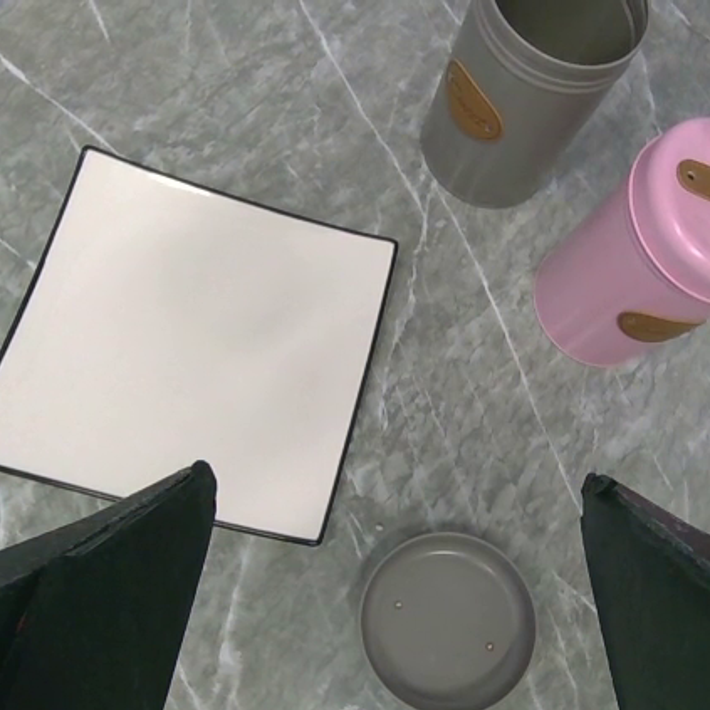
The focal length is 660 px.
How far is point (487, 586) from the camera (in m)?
0.43
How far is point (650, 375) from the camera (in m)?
0.51
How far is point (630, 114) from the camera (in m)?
0.57
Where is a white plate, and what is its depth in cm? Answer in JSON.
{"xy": [180, 353], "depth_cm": 41.9}
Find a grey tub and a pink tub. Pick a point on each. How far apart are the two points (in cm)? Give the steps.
Grey tub: pixel (534, 91), depth ≈ 38.4 cm
Pink tub: pixel (668, 254), depth ≈ 35.3 cm
Offset across the image ≈ 12.3 cm
Depth offset = 38.4 − 35.3 = 3.1 cm
Total distance = √(offset across the image² + depth offset²) = √(12.3² + 3.1²) = 12.7 cm
